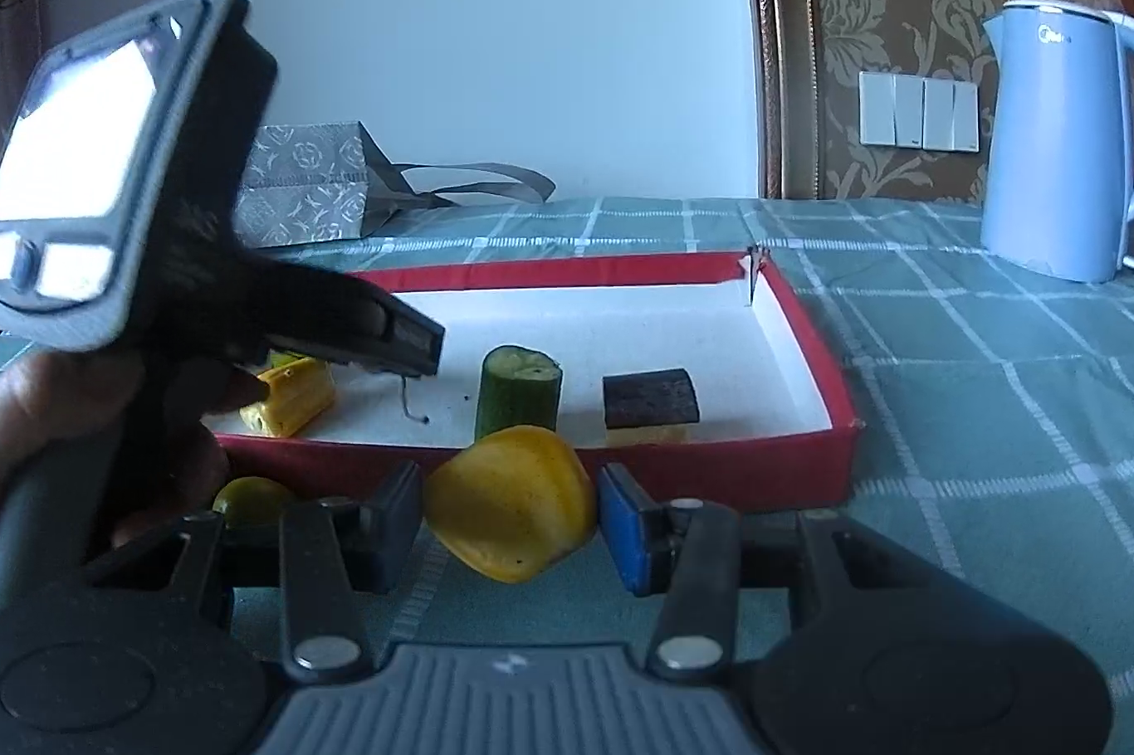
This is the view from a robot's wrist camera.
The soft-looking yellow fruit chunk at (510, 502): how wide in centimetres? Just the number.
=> 3.7
